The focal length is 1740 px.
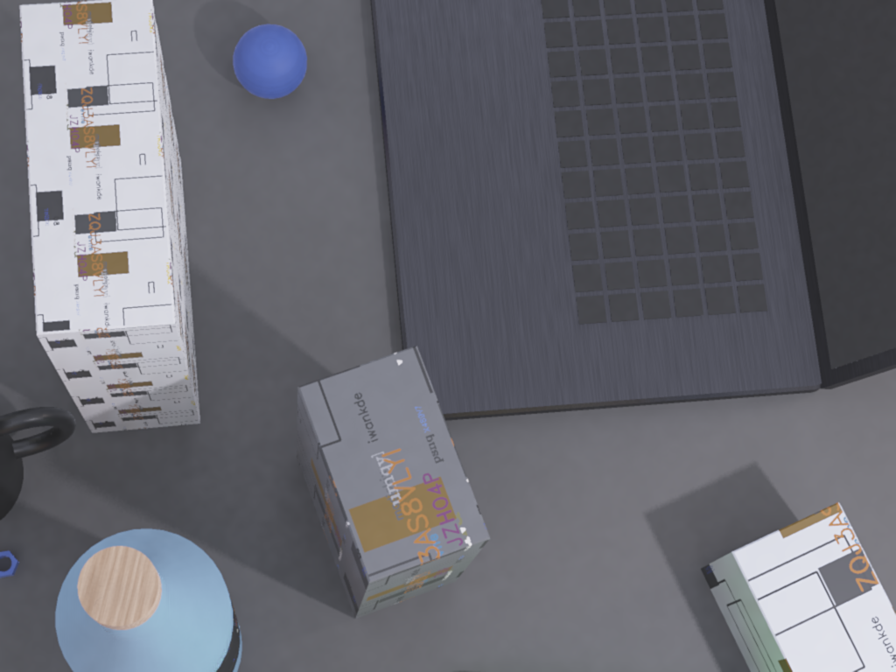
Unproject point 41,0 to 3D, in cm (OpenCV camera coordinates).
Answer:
(-24.1, -19.9, 102.8)

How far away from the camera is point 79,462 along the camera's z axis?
3.156 ft

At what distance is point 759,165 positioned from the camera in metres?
1.029

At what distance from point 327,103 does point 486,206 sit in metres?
0.114

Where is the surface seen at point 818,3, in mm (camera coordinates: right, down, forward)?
(217, -194, 1016)

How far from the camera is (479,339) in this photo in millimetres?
987

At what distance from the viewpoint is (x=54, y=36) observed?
2.592 feet

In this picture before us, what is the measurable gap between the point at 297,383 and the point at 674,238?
23.5cm

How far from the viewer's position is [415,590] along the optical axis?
91.7 centimetres

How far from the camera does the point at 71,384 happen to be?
851 millimetres

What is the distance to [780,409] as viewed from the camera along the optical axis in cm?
100.5

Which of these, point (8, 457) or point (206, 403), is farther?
point (206, 403)

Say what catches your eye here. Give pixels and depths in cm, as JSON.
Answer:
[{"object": "ball", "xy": [269, 61], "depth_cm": 98.7}, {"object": "bottle", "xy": [147, 608], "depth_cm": 65.0}]

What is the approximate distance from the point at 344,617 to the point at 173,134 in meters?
0.279

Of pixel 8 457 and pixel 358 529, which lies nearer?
pixel 358 529

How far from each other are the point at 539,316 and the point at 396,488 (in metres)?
0.228

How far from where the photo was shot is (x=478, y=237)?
1.002 meters
